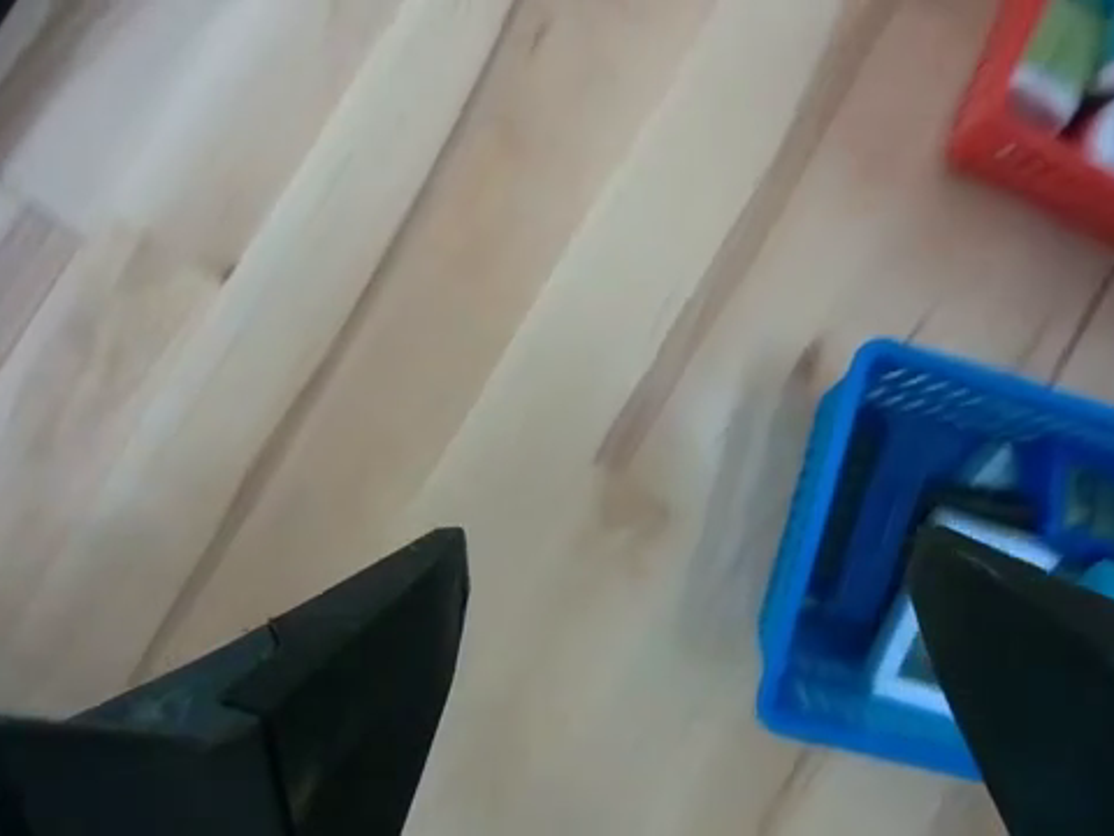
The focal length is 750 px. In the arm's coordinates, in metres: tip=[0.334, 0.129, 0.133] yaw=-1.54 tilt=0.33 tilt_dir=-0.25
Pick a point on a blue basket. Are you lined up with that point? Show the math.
Blue basket: pixel (1010, 402)
Going straight down, the gripper lands at: (616, 468)
Offset right in the image ≈ 0.114 m
Offset up in the image ≈ 0.023 m
Image right, in the arm's axes = (cos(yaw), sin(yaw)) = (cos(-1.54), sin(-1.54)) = (0.031, -1.000)
Image up, in the arm's axes = (-sin(yaw), cos(yaw)) = (1.000, 0.031)
Move = offset right × image right + offset up × image up = 0.114 × (0.031, -1.000) + 0.023 × (1.000, 0.031) = (0.027, -0.113) m
New position = tip + move = (0.334, 0.129) + (0.027, -0.113) = (0.361, 0.016) m
Length of the move = √(0.027² + (-0.113)²) = 0.116 m
Lined up (within 0.02 m)? 0.116 ≥ 0.02, so no
